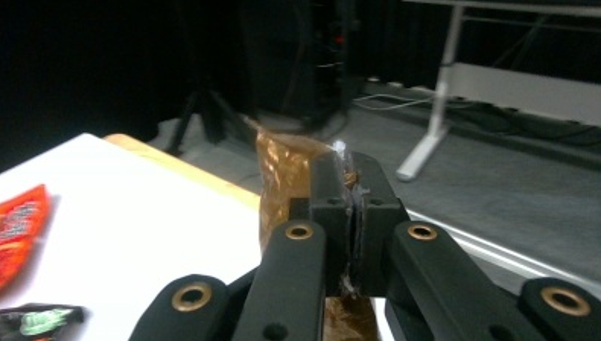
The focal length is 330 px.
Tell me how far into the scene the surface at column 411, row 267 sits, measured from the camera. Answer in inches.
Roughly 2.5 in
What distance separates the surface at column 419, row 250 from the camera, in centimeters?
Roughly 6.6 cm
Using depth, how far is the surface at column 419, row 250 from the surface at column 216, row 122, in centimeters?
Roughly 169.9 cm
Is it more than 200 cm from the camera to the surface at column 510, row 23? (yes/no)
No
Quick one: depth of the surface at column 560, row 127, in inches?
Roughly 65.2 in
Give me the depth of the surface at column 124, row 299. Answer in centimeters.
Roughly 35.4 cm
